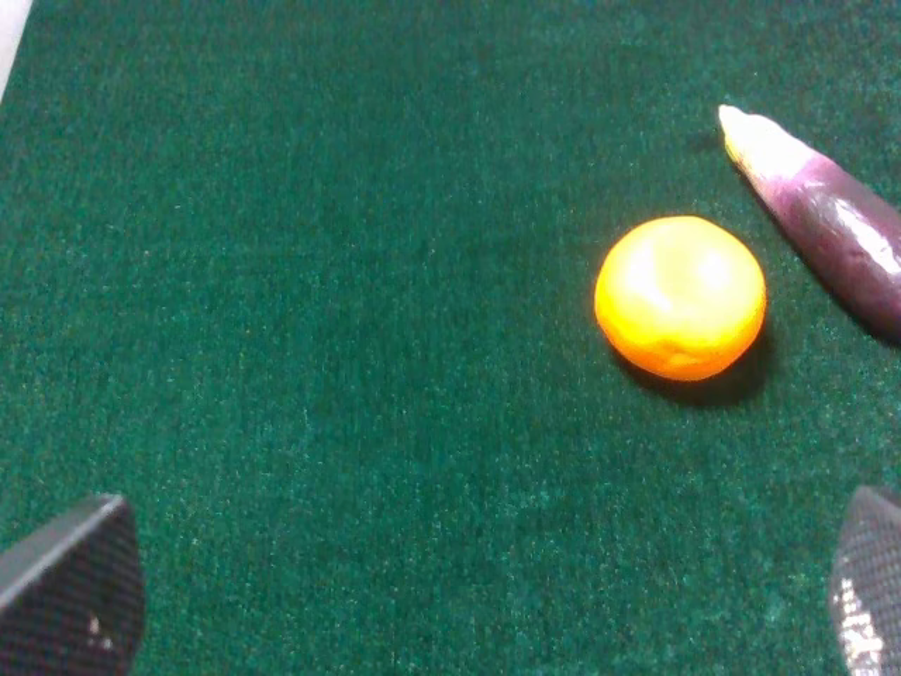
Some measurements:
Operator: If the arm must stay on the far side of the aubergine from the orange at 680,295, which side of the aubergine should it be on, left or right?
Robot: right
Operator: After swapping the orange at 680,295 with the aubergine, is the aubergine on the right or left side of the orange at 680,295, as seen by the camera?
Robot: left
